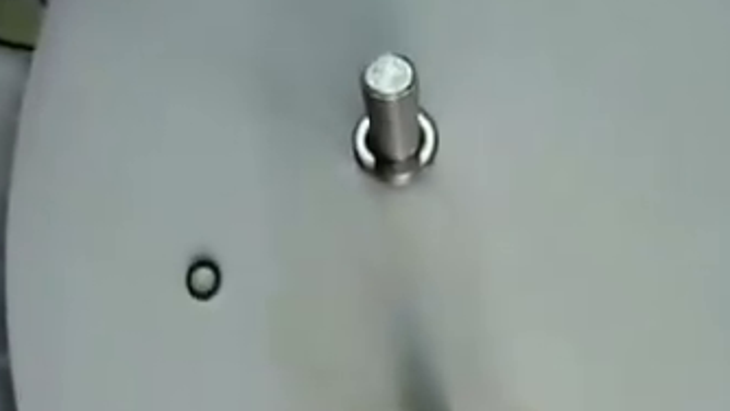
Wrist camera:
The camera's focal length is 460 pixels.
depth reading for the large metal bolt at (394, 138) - 17 cm
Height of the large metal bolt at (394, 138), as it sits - 7 cm
